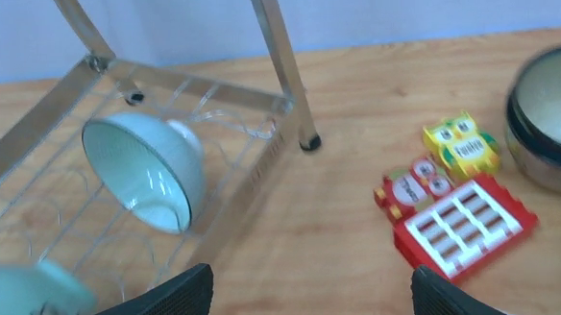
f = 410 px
Question: Measuring x from the photo's centre, increasing to the right, is the owl toy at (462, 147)'s horizontal error negative or positive?
Answer: positive

Question: Right or left: which direction should I push the owl toy to close its gap with the photo's centre line?
Answer: left

